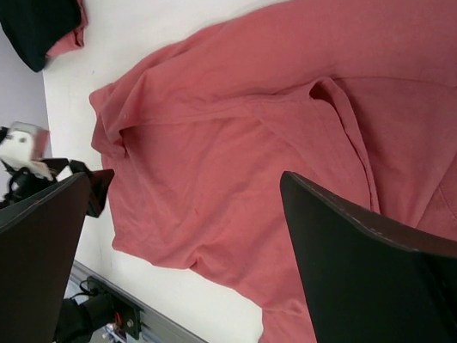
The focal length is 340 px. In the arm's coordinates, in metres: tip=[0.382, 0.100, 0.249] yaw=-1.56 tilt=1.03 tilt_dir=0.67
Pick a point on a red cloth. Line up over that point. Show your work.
Red cloth: pixel (329, 85)
Spot straight below the gripper: (359, 137)
Offset right in the picture ~ -0.030 m
Offset up in the picture ~ 0.046 m
Picture right, in the arm's axes = (cos(yaw), sin(yaw)) = (cos(-1.56), sin(-1.56)) = (0.011, -1.000)
Picture up, in the arm's axes = (-sin(yaw), cos(yaw)) = (1.000, 0.011)
Move = offset right * picture right + offset up * picture up = -0.030 * (0.011, -1.000) + 0.046 * (1.000, 0.011) = (0.046, 0.031) m
Goal = tip + move = (0.382, 0.100) + (0.046, 0.031) = (0.428, 0.131) m
Distance to move = sqrt(0.046**2 + 0.031**2) = 0.055 m
Lined up to begin with (within 0.02 m)? 0.055 >= 0.02, so no
